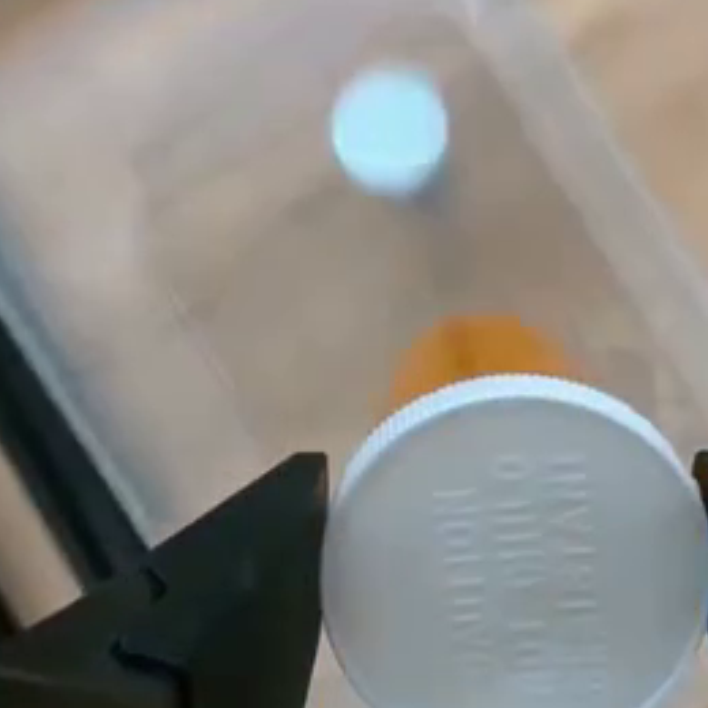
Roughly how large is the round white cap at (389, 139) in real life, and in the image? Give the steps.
Actual size ~ 3.0 cm
Edge pixels: (389, 69), (389, 197)
Size in the image = 197 - 69 = 128 px
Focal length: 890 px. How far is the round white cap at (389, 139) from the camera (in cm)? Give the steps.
Depth = focal length * actual size / size in the image = 890 * 3.0 / 128 = 20.9 cm
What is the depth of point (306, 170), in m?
0.279
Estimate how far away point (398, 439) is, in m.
0.099
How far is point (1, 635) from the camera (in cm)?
28.8
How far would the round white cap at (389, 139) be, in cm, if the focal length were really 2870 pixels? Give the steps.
Depth = focal length * actual size / size in the image = 2870 * 3.0 / 128 = 67.3 cm
